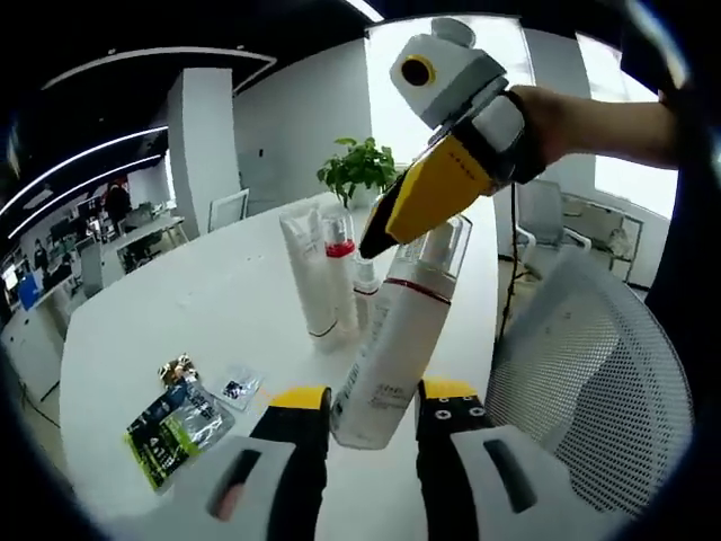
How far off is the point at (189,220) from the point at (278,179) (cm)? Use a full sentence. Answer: The distance separating the point at (278,179) and the point at (189,220) is roughly 139.5 cm.
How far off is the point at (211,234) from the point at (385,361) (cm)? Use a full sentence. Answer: The distance separating the point at (385,361) and the point at (211,234) is roughly 113.3 cm.
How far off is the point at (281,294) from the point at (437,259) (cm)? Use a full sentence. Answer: The distance separating the point at (437,259) and the point at (281,294) is roughly 40.9 cm.
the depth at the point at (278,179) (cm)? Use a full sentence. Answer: In this image, the depth of the point at (278,179) is roughly 310.0 cm.
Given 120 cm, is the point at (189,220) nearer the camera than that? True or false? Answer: False
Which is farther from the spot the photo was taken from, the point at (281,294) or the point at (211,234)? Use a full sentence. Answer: Between the point at (281,294) and the point at (211,234), the more distant from the lens is the point at (211,234).
